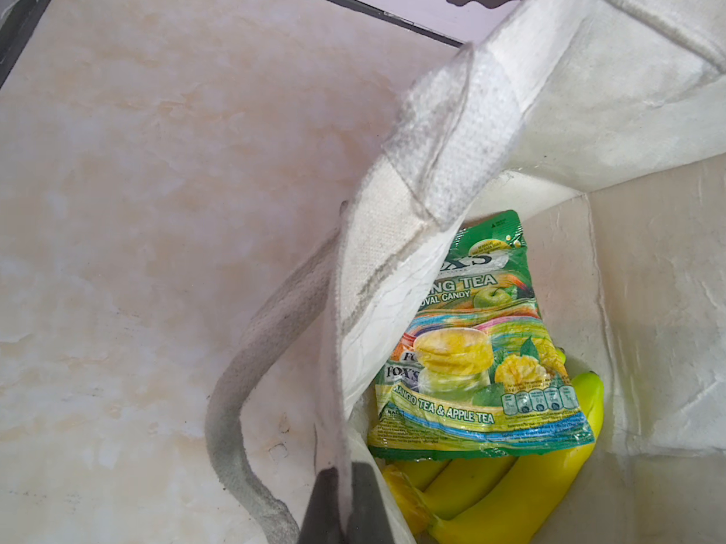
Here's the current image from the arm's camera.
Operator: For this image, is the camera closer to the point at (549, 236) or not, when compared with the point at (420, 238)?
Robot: No.
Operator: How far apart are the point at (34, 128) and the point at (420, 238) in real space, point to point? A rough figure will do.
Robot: Approximately 38 centimetres.
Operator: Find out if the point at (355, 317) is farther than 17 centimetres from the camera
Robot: No.
